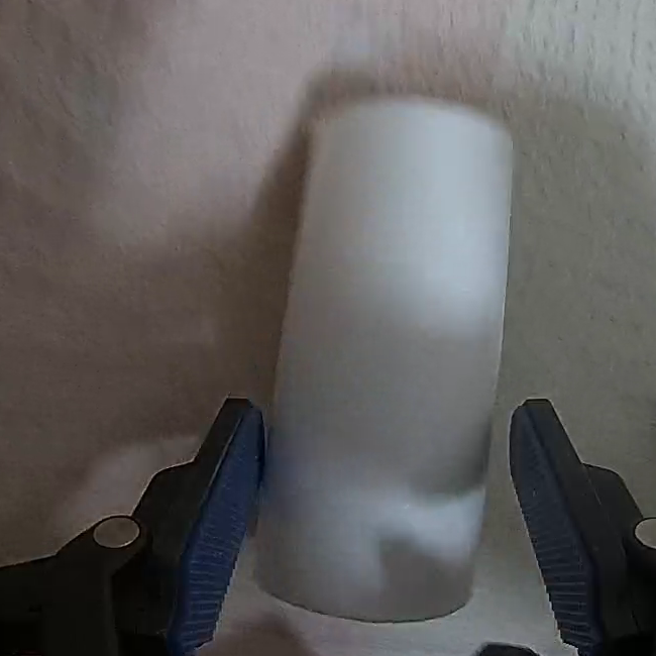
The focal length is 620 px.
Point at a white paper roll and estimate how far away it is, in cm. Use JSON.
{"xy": [398, 332], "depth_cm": 11.9}
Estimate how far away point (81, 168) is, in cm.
12.3
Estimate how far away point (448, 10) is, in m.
0.149
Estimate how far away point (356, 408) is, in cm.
11.7
